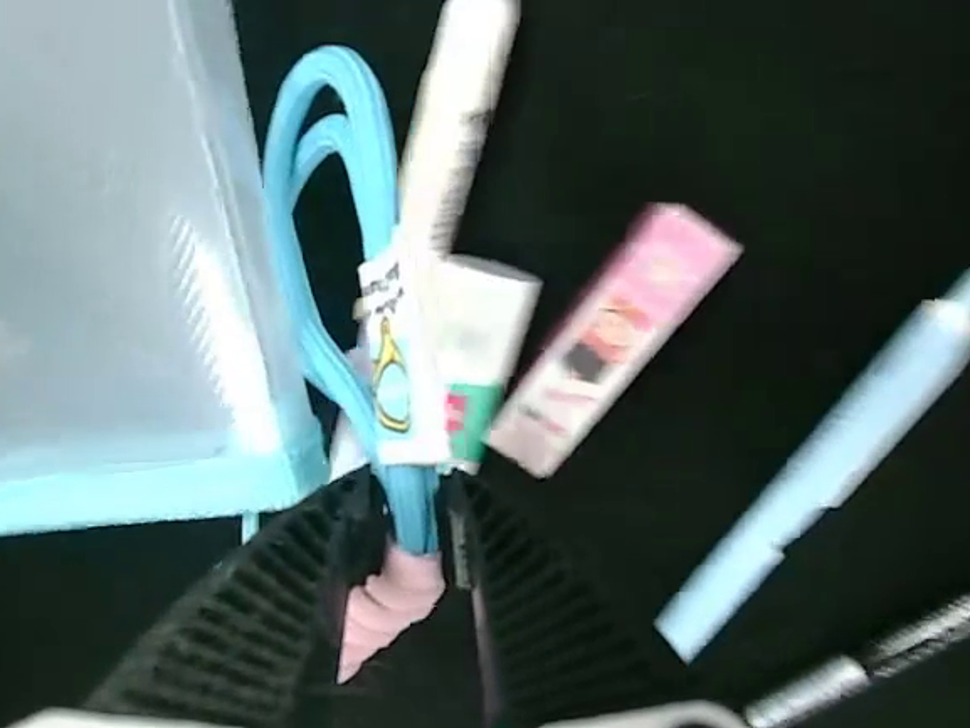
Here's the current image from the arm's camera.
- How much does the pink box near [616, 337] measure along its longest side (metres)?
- 0.062 m
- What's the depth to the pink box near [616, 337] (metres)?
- 0.154 m
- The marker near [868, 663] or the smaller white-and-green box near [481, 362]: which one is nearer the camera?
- the smaller white-and-green box
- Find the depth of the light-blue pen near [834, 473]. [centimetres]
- 17.4 cm
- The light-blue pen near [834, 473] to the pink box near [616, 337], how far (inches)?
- 2.5 in
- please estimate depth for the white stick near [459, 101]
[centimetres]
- 15.2 cm
